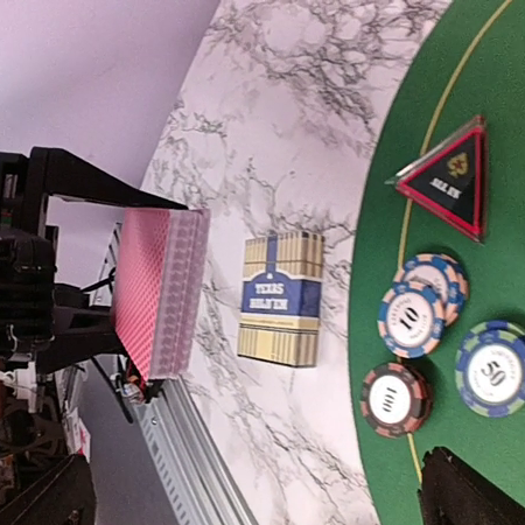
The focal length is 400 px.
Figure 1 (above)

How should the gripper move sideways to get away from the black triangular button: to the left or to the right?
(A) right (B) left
(B) left

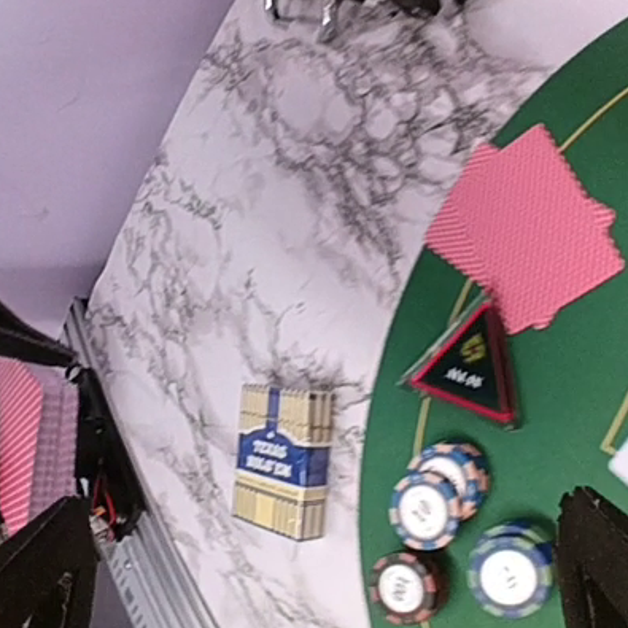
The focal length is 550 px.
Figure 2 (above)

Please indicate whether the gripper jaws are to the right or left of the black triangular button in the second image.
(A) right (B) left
(B) left

